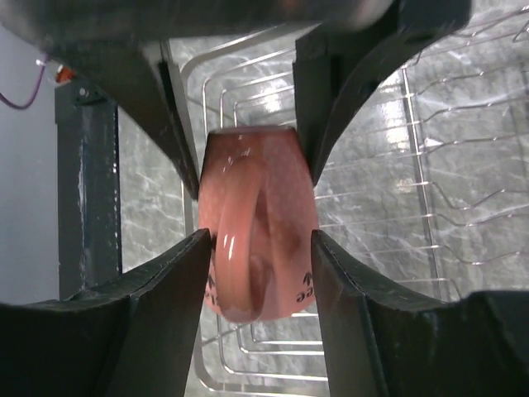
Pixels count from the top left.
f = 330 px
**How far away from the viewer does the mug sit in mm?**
142 millimetres

